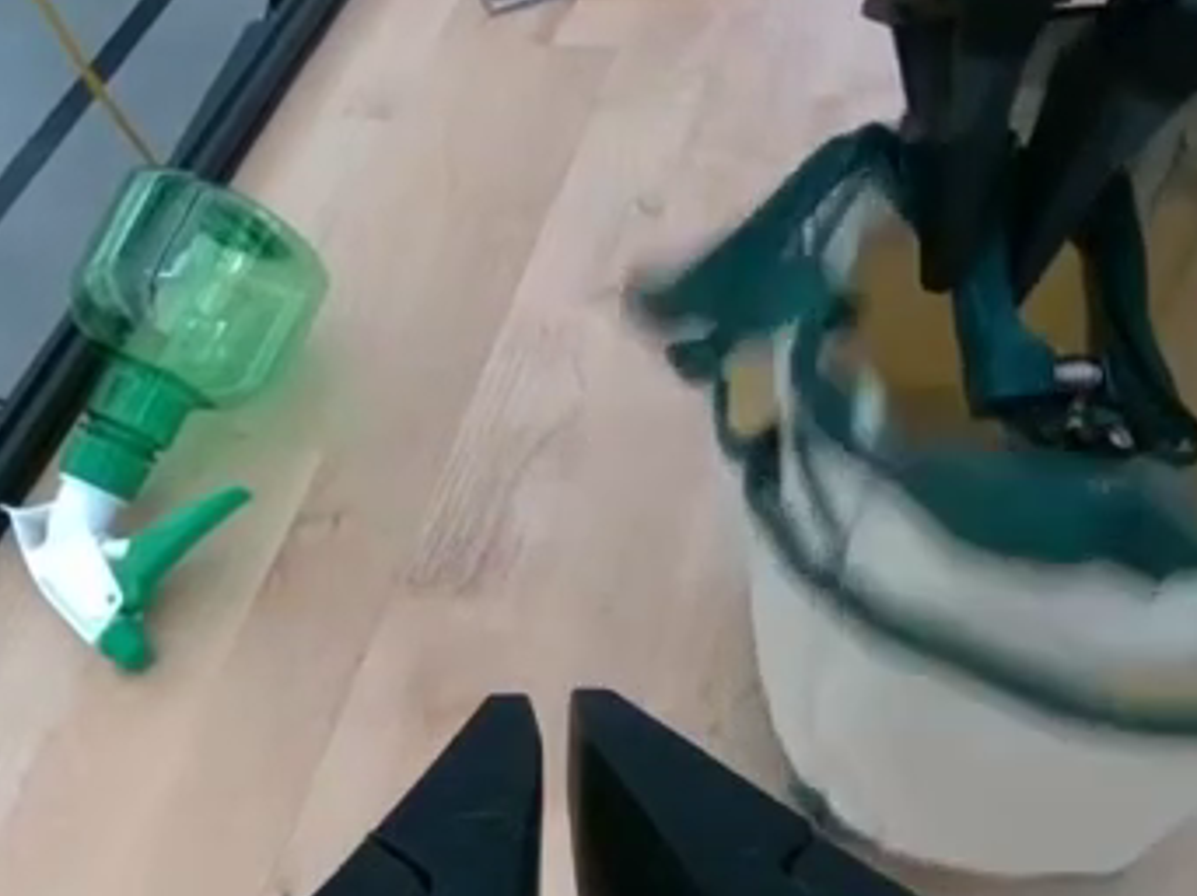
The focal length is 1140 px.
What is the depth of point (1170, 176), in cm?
28.2
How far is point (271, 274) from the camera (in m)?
0.426
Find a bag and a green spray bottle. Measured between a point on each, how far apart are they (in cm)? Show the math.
Bag: pixel (1058, 526), depth ≈ 20.7 cm
Green spray bottle: pixel (201, 281), depth ≈ 40.9 cm
Offset across the image ≈ 21.8 cm
Depth offset = 40.9 - 20.7 = 20.2 cm
Total distance = √(offset across the image² + depth offset²) = √(21.8² + 20.2²) = 29.7 cm
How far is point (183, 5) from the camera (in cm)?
228.6
